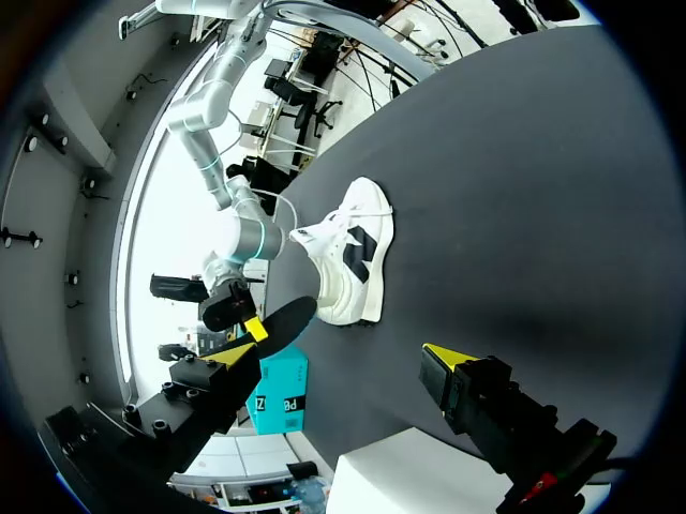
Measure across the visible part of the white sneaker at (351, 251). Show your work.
Physical size: about 21.6 cm
Edges: (337, 210), (375, 321)
Size in pixels = sqrt((375 - 337)^2 + (321 - 210)^2) = 117 px
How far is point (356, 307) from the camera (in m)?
0.388
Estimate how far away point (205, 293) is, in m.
2.252
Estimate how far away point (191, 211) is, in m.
2.765
